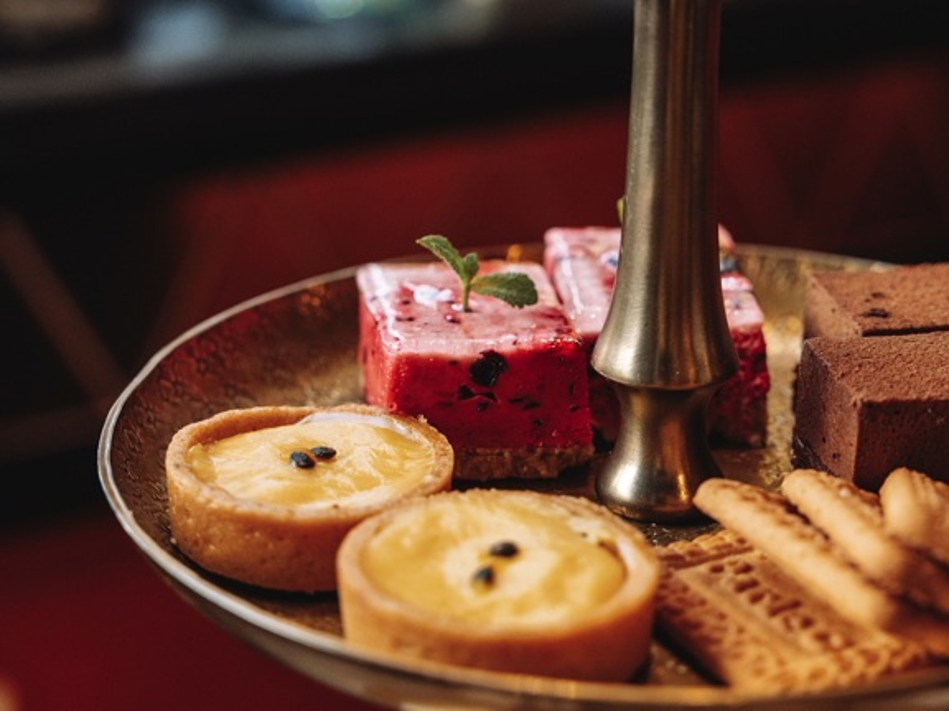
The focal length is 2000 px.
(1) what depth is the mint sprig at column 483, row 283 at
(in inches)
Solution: The estimated depth of the mint sprig at column 483, row 283 from the camera is 16.4 inches.
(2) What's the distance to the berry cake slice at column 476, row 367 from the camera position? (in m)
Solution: Along the camera's viewing axis, the berry cake slice at column 476, row 367 is 0.400 metres out.
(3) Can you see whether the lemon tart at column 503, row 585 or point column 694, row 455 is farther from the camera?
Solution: Between the lemon tart at column 503, row 585 and point column 694, row 455, the object deeper in the scene is point column 694, row 455.
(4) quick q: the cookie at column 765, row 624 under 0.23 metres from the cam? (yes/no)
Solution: No
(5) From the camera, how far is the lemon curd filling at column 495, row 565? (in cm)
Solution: Relative to the camera, the lemon curd filling at column 495, row 565 sits at a depth of 33.3 centimetres.
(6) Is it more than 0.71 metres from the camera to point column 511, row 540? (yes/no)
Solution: No
